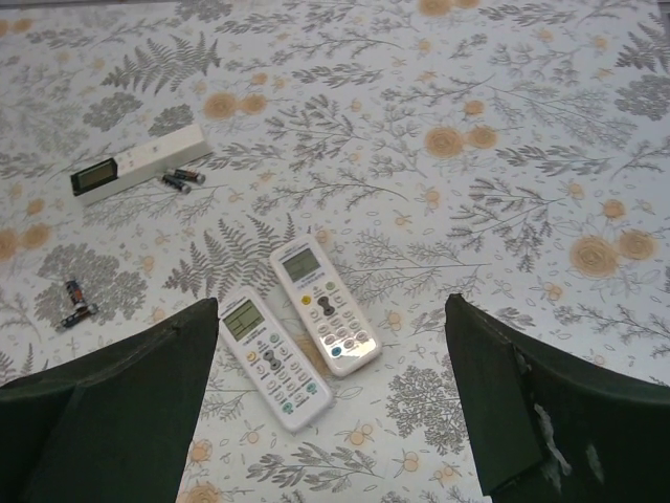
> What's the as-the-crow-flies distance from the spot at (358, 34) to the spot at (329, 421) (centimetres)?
around 44 cm
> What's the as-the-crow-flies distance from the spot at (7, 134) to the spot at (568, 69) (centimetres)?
around 67 cm
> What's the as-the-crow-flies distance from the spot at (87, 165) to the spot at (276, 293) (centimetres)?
around 28 cm
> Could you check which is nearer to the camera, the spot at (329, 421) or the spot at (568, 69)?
the spot at (329, 421)
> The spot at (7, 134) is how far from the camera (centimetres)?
around 51 cm
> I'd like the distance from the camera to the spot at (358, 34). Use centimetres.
around 50 cm
